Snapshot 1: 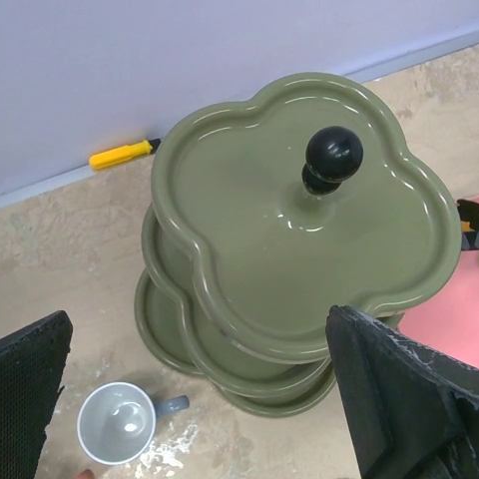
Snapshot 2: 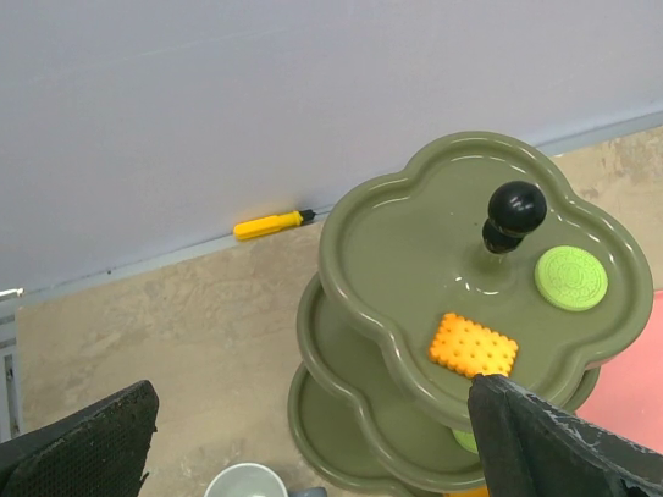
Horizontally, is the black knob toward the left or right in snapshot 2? right
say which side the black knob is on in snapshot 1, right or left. right
